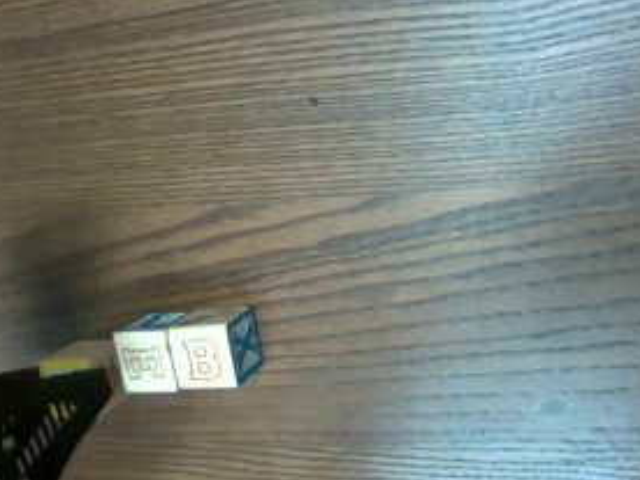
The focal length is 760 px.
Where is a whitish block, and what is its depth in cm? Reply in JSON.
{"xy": [216, 337], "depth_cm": 33.1}
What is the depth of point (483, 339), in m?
0.319
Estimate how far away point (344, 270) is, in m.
0.335
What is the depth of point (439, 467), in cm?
33.9
